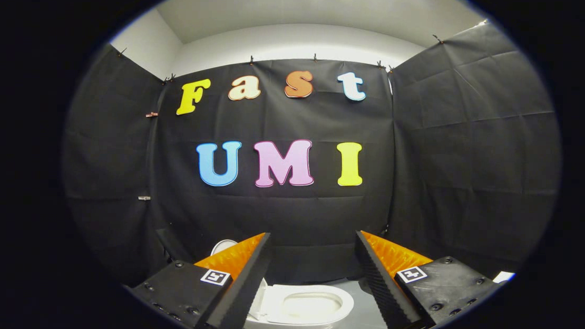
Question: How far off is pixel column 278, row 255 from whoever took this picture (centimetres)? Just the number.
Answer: 104.8

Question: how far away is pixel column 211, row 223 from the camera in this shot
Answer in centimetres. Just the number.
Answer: 105.6

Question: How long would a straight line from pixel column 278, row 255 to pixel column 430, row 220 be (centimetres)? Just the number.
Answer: 105.1

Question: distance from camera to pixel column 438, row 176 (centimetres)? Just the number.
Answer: 68.9

